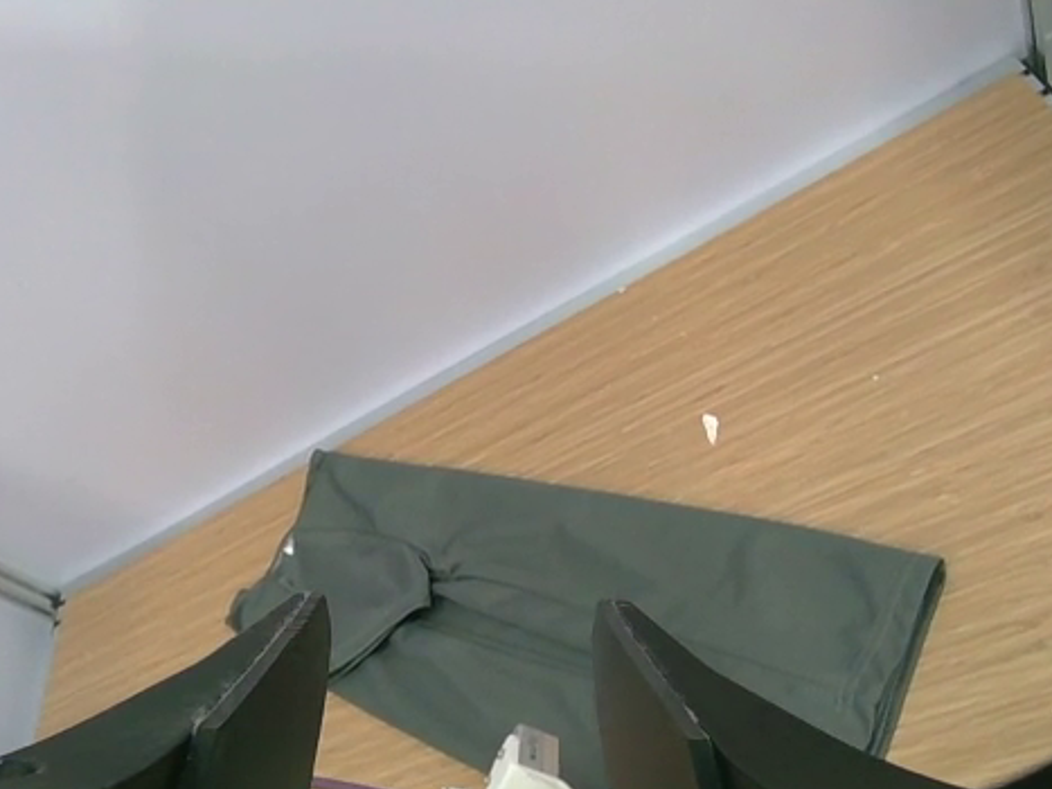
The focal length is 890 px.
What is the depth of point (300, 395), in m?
0.895
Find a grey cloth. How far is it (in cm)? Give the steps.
Position in the image: (460, 578)
Edges: (561, 738), (605, 494)
Span in the image = sqrt((605 - 561)**2 + (738 - 494)**2) = 248 px
True span ~ 18.7 cm
Distance = focal length * true span / span in the image = 890 * 18.7 / 248 = 67.1 cm
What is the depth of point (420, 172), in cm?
71.3
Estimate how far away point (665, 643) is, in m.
0.121
